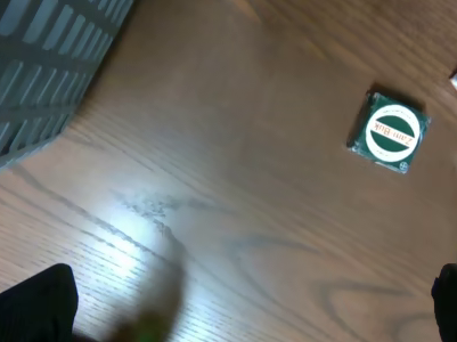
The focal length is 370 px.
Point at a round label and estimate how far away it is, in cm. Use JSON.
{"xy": [392, 127], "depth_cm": 36.2}
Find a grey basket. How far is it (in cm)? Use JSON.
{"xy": [38, 5], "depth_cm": 17.5}
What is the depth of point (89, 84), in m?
0.359
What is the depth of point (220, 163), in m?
0.378
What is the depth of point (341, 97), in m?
0.381
